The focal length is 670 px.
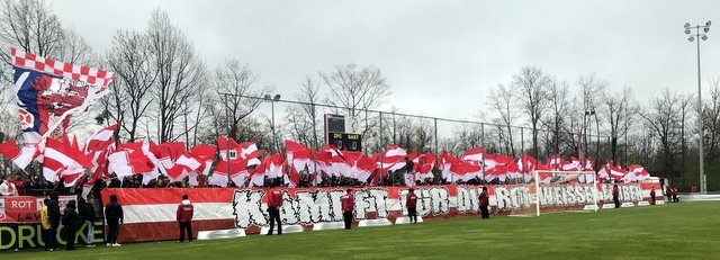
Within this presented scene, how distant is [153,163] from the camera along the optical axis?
92.5 ft

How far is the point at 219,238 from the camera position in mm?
27219

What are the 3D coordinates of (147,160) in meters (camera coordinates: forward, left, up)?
(27.58, 8.76, -1.25)

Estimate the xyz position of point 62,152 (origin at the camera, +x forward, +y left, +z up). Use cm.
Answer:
(2233, 995, -75)

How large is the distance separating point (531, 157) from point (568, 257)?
46.1 m

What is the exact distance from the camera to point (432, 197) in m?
38.9

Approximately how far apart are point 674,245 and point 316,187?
1944cm

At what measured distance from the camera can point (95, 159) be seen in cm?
2438

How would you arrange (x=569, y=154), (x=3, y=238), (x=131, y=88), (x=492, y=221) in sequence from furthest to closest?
(x=569, y=154), (x=131, y=88), (x=492, y=221), (x=3, y=238)

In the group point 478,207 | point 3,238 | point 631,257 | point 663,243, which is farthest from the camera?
point 478,207

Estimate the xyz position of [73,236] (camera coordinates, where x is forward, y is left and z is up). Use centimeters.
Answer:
(2208, 946, -353)

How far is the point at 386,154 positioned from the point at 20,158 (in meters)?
22.0

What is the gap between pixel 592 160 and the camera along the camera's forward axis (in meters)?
72.9

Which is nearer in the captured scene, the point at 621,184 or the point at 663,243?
the point at 663,243

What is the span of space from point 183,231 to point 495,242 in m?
12.3

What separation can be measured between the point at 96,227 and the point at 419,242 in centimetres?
1176

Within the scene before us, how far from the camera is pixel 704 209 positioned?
40.3 meters

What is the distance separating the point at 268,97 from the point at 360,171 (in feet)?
21.4

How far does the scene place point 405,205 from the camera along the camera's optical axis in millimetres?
36844

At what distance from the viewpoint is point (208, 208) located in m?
28.0

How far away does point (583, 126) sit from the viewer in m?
79.8

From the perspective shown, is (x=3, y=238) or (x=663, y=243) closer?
(x=663, y=243)

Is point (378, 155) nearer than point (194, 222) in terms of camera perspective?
No
